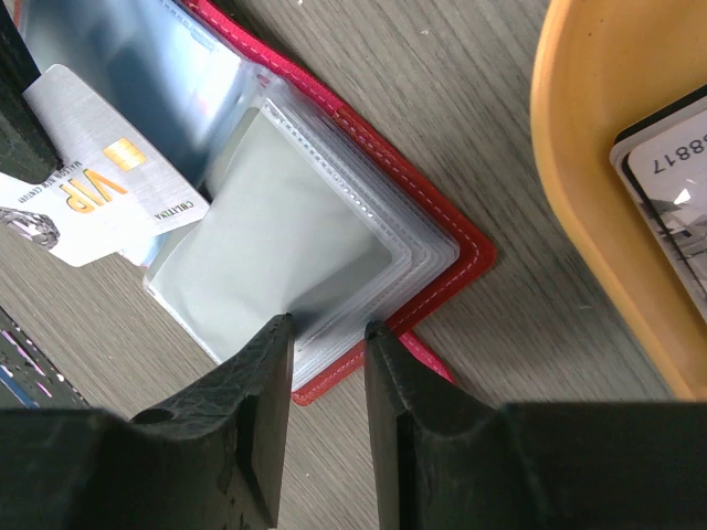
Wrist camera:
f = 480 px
[request] If the white VIP credit card at 116,199 were moved slightly rightward in the frame, would it get farther from the wallet at 438,264 in the image?
Options: yes | no
[reply] no
[request] Which of the image's two halves, left or right, should you print if you want the white VIP credit card at 116,199 out of the print?
Options: right | left
[reply] right
